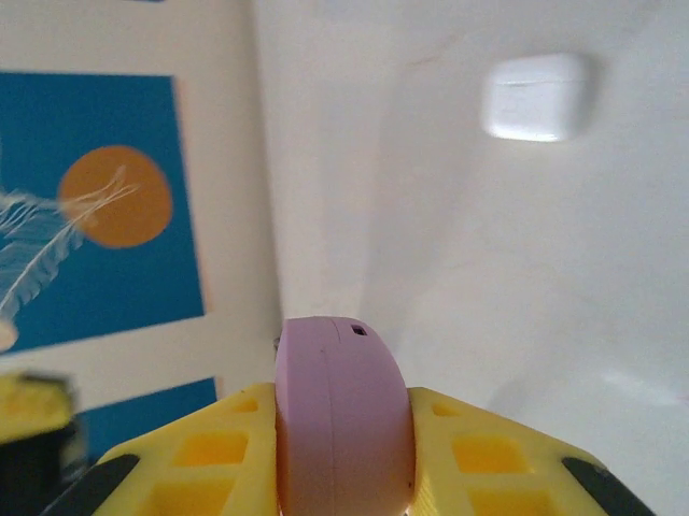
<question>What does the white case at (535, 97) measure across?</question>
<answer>around 2.4 inches</answer>
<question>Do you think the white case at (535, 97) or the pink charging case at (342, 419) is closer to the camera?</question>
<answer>the pink charging case</answer>
